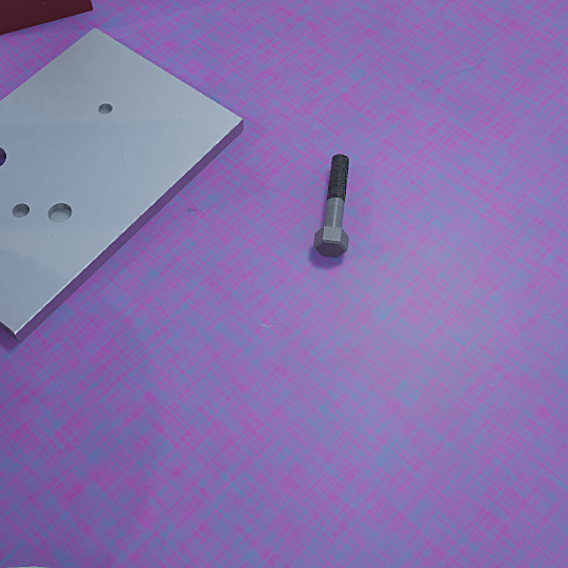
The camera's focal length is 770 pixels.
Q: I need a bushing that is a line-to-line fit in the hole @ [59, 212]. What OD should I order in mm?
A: About 10 mm.
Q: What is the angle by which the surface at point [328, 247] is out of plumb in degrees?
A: About 1 degree.
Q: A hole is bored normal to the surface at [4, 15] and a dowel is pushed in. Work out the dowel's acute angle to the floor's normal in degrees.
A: About 90 degrees.
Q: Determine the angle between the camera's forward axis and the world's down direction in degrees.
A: About 29 degrees.
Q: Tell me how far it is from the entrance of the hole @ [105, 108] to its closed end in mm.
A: About 3 mm.
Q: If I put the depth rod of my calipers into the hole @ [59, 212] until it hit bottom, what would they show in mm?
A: About 4 mm.
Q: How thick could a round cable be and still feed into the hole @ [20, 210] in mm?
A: About 7 mm.
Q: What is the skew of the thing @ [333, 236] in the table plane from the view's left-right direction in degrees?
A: About 83 degrees.
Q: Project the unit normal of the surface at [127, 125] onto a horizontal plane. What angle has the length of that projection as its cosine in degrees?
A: About 90 degrees.
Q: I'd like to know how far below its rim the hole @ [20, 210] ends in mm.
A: About 4 mm.
